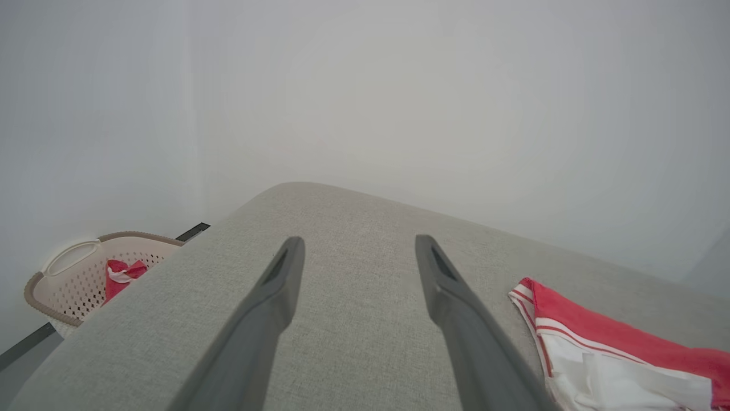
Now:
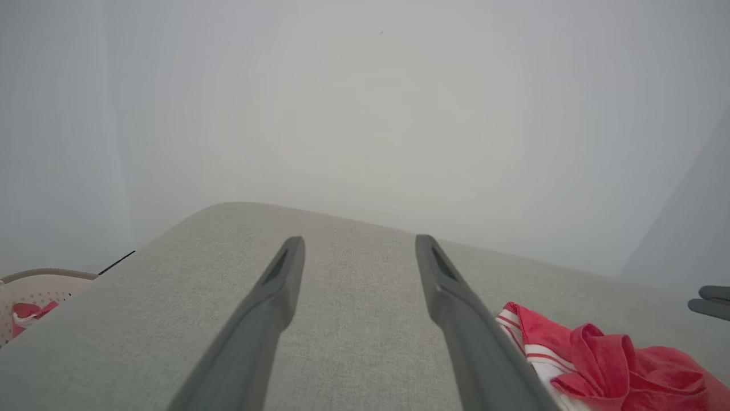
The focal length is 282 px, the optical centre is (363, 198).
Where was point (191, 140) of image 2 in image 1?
[260, 123]
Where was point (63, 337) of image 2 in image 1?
[178, 283]
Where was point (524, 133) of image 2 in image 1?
[591, 126]
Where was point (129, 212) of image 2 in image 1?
[200, 187]
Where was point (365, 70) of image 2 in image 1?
[429, 58]
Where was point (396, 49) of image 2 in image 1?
[462, 38]
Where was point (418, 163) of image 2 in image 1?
[475, 153]
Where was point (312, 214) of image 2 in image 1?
[371, 197]
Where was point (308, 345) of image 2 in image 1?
[381, 308]
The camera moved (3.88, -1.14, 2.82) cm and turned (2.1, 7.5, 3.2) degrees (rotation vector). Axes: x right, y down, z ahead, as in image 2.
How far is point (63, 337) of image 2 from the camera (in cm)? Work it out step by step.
Same point in image 1: (178, 283)
Lens distortion: too large to triangulate
Depth by eye ~ 22.7 cm
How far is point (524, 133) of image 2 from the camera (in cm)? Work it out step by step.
Same point in image 1: (591, 126)
Lens distortion: small
With the camera's turn undone = (591, 126) rotated by (-2.1, -7.5, -3.2) degrees = (530, 132)
Shift in x = 530 - 524 = 6 px, too small to triangulate
Depth by eye ~ 60.0 cm
